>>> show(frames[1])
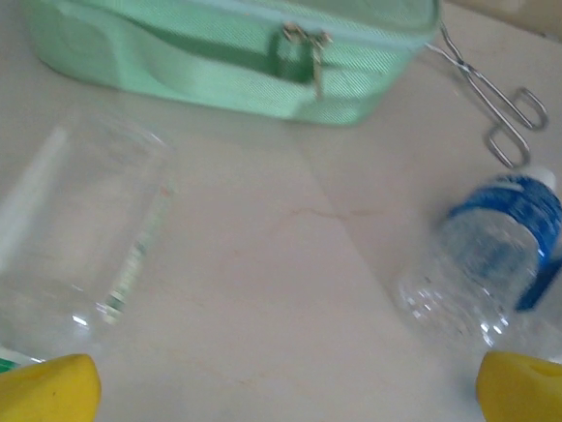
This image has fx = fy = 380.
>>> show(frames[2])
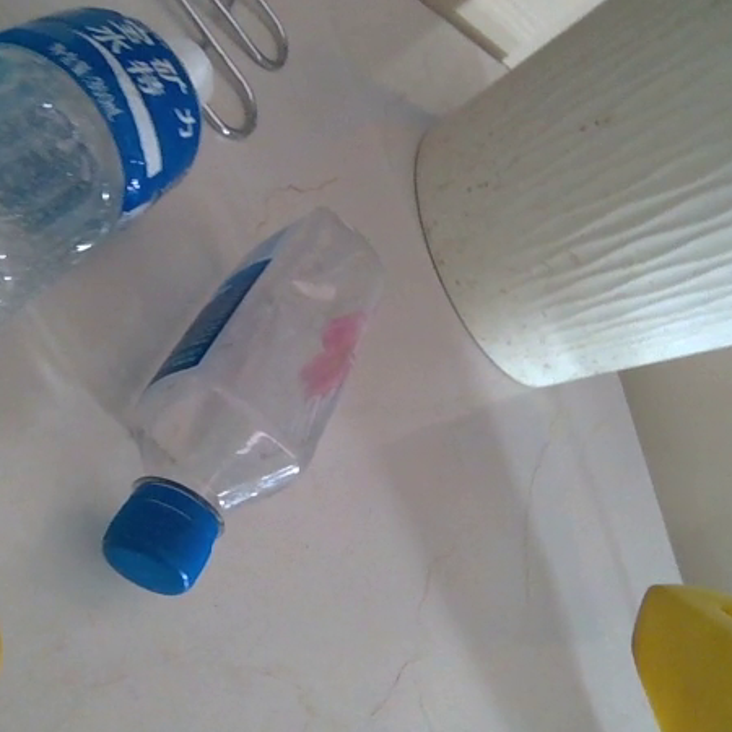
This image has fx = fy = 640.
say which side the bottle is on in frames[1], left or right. Right.
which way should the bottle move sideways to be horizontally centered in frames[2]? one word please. Right.
